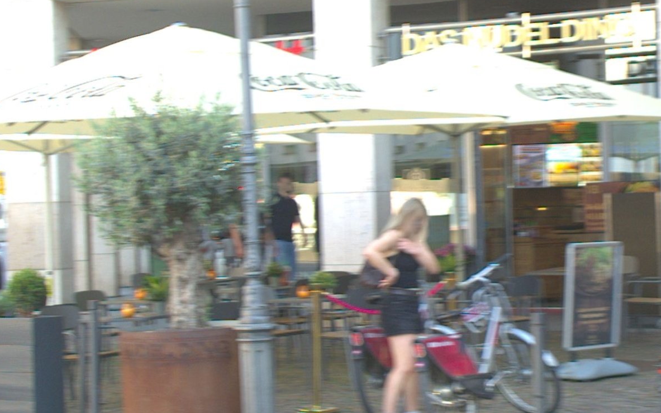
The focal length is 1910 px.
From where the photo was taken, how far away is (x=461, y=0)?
25.9 m

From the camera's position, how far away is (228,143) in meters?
12.5

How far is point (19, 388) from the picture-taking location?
13509 mm

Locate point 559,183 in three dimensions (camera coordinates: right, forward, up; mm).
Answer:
(4183, 34936, 417)

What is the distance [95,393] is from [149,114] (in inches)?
114

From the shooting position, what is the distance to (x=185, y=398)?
41.1 ft

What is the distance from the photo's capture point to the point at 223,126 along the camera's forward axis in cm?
1246

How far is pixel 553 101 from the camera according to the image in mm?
17446

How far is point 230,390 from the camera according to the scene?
41.1 feet

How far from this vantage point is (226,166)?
12520 mm

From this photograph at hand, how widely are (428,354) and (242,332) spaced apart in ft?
4.45

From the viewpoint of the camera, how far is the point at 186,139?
12.5 m

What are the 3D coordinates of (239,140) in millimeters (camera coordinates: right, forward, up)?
(-600, 12608, 433)

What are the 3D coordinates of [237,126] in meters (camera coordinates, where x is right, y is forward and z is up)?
(-0.61, 12.48, 0.51)

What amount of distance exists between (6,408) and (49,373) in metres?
0.48

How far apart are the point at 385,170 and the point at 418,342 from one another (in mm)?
10214
